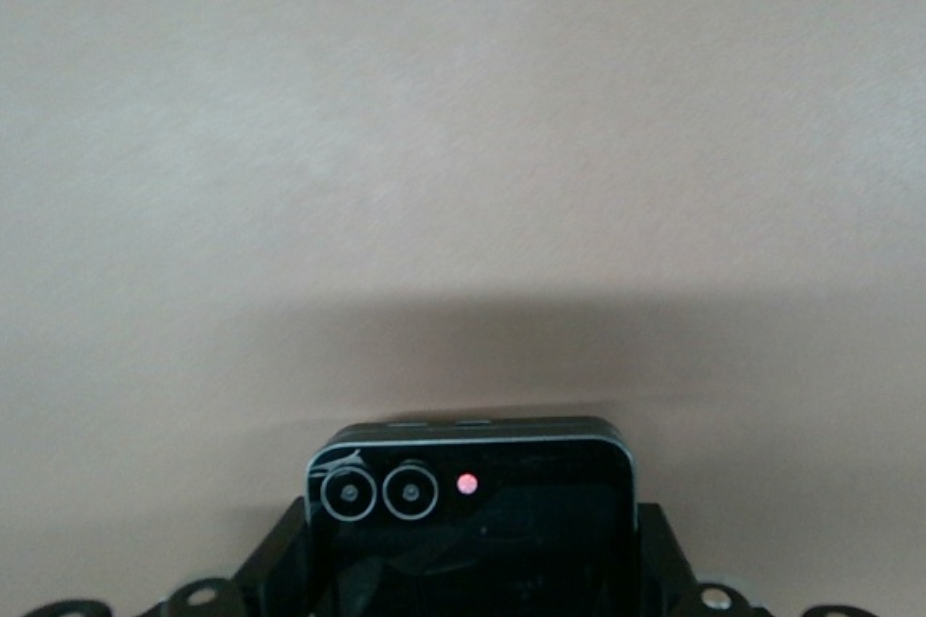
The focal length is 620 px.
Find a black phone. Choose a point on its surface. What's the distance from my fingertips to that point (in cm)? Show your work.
Where the fingertips would meet: at (478, 523), depth ≈ 16.4 cm
Black phone: at (468, 534), depth ≈ 12.9 cm
Forward = object depth - fingertip depth = 12.9 - 16.4 = -3.5 cm
Right of the fingertips ≈ 0.0 cm
Down from the fingertips ≈ -1.1 cm
Distance = √(forward² + right² + down²) = √((-3.5)² + 0.0² + (-1.1)²) = 3.7 cm
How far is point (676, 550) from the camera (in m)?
0.127
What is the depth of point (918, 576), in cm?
17.9
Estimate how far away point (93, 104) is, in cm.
15.4
